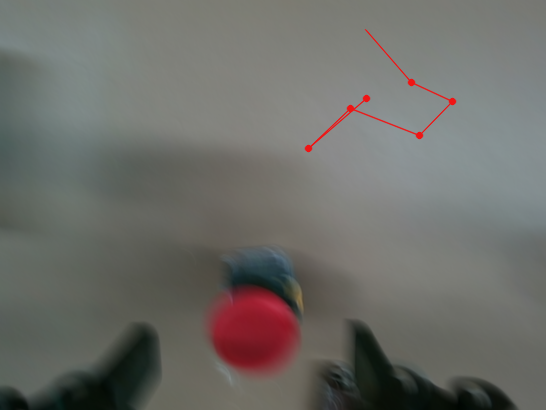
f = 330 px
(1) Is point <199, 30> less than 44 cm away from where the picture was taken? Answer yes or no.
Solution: yes
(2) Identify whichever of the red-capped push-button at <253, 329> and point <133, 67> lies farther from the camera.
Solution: point <133, 67>
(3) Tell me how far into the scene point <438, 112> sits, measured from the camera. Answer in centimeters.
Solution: 19.9
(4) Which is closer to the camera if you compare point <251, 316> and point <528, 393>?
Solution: point <251, 316>
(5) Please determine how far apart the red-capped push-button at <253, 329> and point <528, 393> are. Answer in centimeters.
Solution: 22.0
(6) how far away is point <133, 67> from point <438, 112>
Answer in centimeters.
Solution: 18.5
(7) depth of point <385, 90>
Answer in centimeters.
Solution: 19.7
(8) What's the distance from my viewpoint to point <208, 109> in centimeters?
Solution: 20.0
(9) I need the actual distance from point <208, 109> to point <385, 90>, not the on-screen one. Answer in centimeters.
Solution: 10.7
